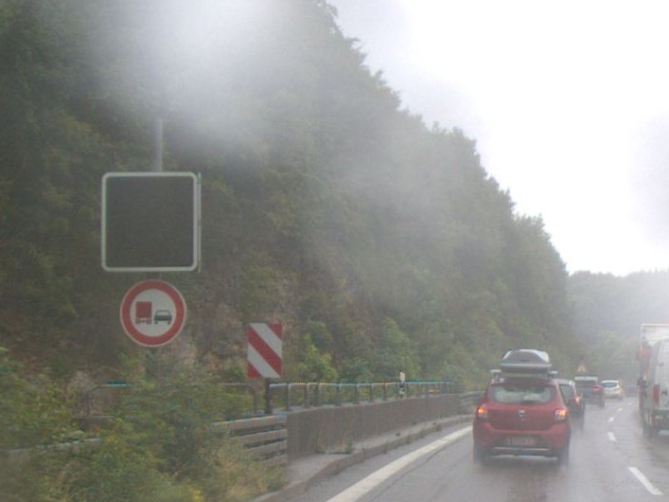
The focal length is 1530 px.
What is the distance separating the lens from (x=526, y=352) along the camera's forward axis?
25.8m

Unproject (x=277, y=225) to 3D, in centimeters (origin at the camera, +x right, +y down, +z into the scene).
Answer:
(-64, -27, 1812)

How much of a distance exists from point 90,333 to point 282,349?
4742mm

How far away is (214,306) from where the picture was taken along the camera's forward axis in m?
18.2

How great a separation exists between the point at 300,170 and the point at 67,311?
10.0 ft

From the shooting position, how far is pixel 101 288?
18085 millimetres

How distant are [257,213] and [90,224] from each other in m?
1.89

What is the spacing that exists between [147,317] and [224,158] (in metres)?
1.97

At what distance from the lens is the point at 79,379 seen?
17.9 m

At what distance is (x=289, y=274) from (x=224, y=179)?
4.16 ft

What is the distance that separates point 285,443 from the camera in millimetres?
18002

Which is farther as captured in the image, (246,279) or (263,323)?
(263,323)

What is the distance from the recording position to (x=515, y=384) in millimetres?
25934

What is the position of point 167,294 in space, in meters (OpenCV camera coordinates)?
(-1.91, 0.48, 18.16)

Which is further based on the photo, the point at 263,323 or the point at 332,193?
the point at 263,323

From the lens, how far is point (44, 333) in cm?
1793

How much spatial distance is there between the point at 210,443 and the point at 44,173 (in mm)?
3449

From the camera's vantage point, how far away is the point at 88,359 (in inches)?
710

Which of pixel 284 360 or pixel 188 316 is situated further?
pixel 284 360

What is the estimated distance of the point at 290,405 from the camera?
18022 millimetres

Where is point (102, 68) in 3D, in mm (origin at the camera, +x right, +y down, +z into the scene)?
(-2576, -1932, 17965)
